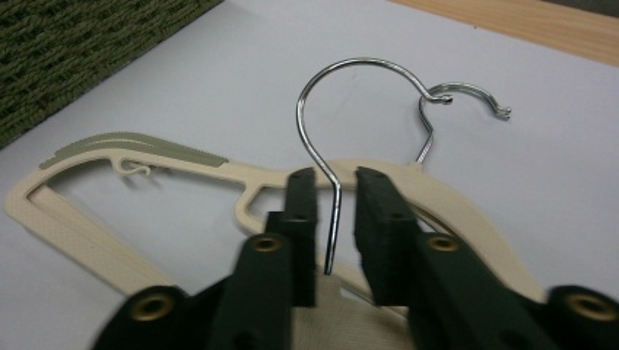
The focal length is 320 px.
Please give distance of the spot at pixel (447, 80) from the spot at pixel (408, 172). Measure in centimeters. No need to be exact. 9 cm
Please give distance of the spot at pixel (467, 134) from the spot at pixel (549, 19). Measure in centimeters. No need to be exact. 17 cm
Please give distance of the spot at pixel (542, 317) from the spot at pixel (37, 253). Measure in centimeters. No need to be exact. 23 cm
